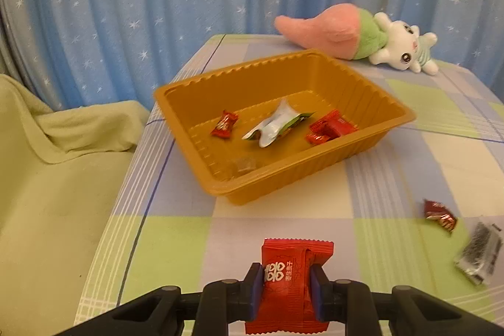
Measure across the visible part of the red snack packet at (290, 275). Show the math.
Real span ≈ 5.4 cm
Edges: (286, 332), (293, 238)
Span in the image = √((293 - 286)² + (332 - 238)²) = 94 px
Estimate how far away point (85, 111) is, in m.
0.717
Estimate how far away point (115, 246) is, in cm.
24.2
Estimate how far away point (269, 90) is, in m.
0.398
